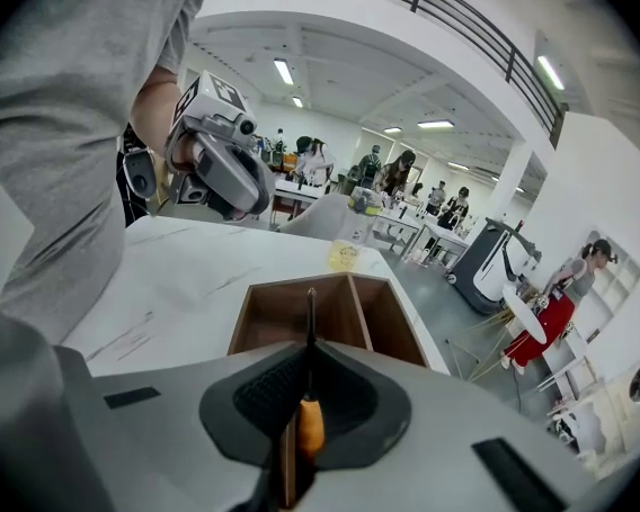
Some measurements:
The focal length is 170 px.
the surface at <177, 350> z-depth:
15 centimetres.
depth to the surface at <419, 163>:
493 centimetres.
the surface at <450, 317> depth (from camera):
148 centimetres.
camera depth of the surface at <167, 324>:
17 centimetres.
